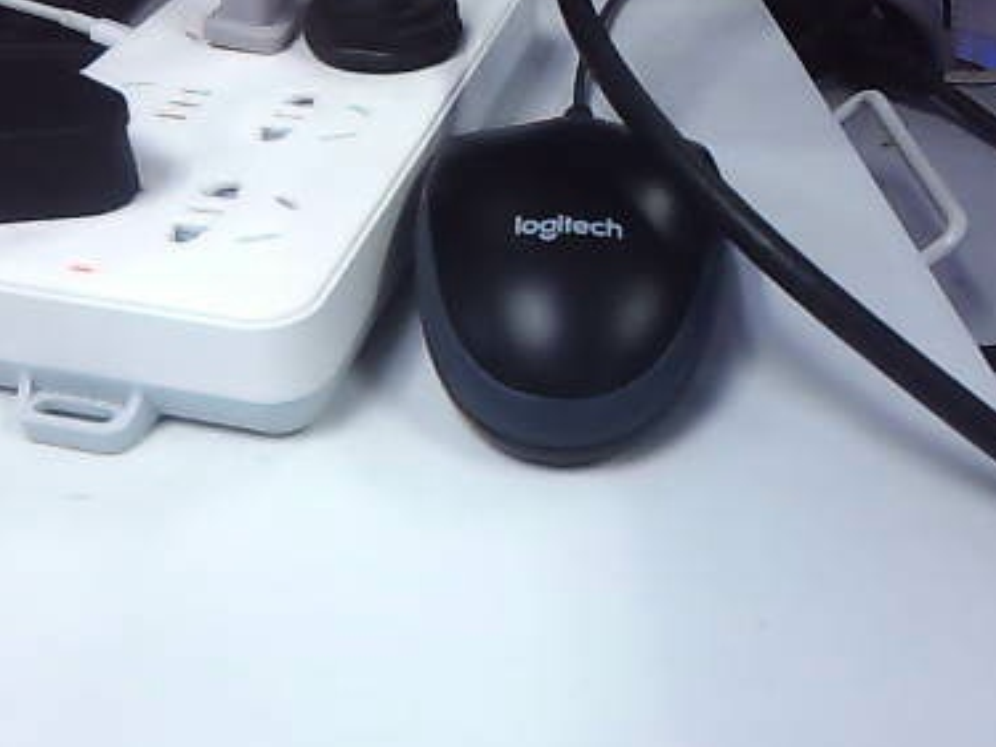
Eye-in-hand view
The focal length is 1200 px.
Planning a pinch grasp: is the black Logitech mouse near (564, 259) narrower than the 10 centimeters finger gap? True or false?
True.
